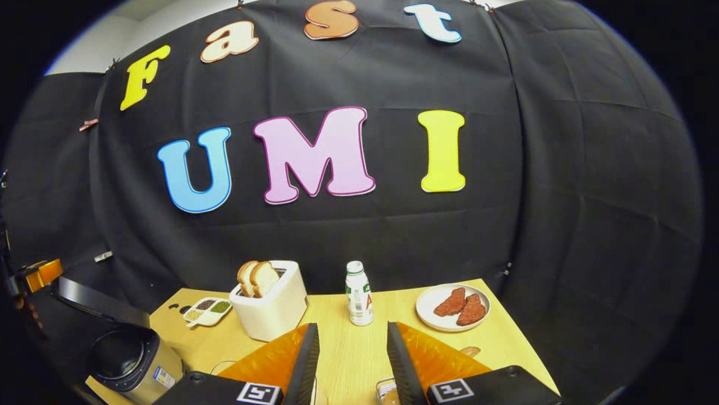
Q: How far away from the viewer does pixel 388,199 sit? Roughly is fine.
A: 81 centimeters
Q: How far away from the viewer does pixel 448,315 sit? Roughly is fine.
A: 55 centimeters
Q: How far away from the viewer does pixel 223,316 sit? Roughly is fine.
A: 59 centimeters
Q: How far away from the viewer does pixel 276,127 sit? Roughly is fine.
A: 73 centimeters
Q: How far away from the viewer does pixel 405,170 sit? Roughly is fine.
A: 80 centimeters
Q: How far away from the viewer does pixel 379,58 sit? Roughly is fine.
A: 72 centimeters
